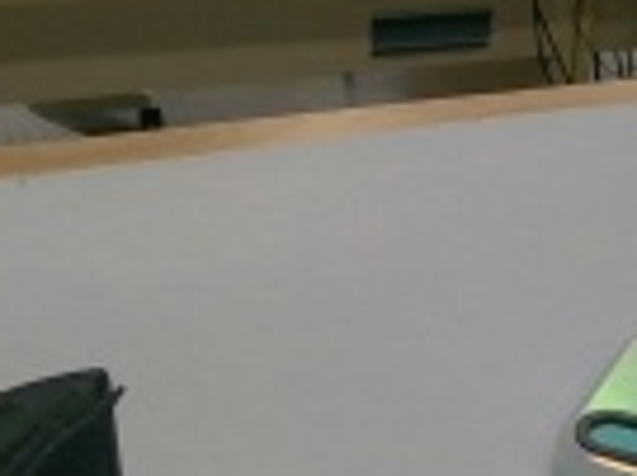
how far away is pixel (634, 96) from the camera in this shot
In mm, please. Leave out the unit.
606
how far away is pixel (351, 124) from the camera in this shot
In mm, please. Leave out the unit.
560
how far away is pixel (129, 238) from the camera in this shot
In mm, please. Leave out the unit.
382
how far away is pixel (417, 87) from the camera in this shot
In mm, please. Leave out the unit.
1694
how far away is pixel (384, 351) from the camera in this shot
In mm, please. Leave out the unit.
305
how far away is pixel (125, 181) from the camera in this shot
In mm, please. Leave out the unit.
428
